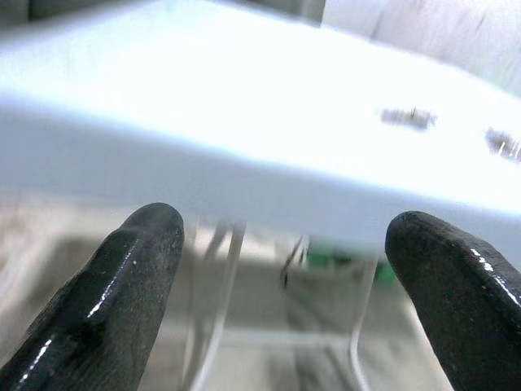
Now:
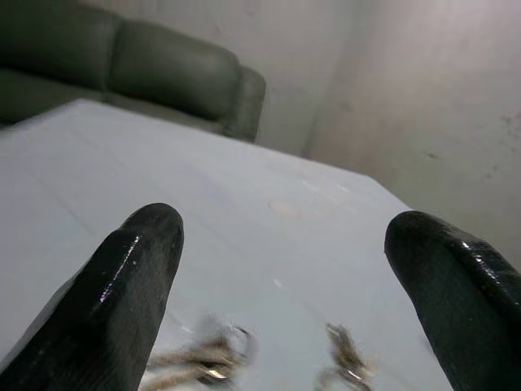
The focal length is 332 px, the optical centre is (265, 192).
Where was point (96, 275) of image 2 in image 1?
on the gripper
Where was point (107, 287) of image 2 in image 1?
on the gripper
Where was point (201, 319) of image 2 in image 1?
[377, 111]
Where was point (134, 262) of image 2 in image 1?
on the gripper
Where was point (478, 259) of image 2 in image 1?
on the gripper
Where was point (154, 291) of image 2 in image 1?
on the gripper
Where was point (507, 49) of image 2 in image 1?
out of view
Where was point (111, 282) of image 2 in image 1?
on the gripper
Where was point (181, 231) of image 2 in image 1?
on the gripper
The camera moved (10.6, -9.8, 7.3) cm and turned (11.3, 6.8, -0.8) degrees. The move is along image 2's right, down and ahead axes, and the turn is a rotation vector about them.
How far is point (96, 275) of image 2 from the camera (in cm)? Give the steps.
Match in image 1: it moves with the camera, so can't triangulate
Depth by eye ≈ 6.3 cm
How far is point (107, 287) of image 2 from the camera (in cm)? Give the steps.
Match in image 1: it moves with the camera, so can't triangulate
Depth by eye ≈ 6.0 cm
